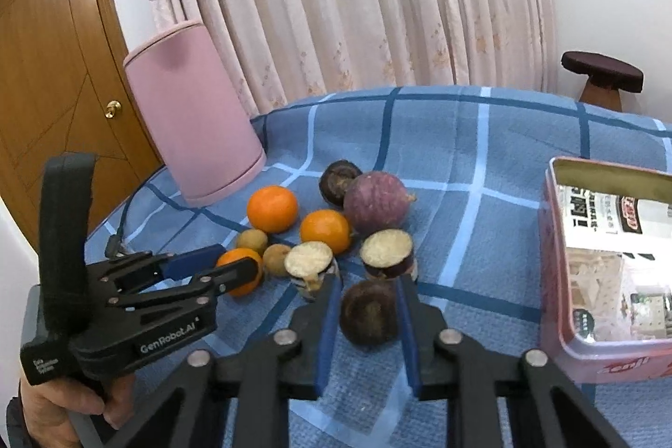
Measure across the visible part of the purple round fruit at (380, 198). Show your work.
True span ≈ 4.8 cm
Endpoints: (353, 226), (400, 179)
Span in pixels = √((400 − 353)² + (226 − 179)²) = 66 px
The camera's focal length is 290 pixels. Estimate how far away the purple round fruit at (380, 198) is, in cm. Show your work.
Depth = focal length × true span ÷ span in pixels = 290 × 4.8 ÷ 66 = 21.1 cm
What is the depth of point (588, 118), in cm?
20.2
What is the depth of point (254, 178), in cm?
35.3
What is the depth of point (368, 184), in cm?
20.2
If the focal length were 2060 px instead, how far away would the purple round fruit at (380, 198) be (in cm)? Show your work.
Depth = focal length × true span ÷ span in pixels = 2060 × 4.8 ÷ 66 = 149.8 cm
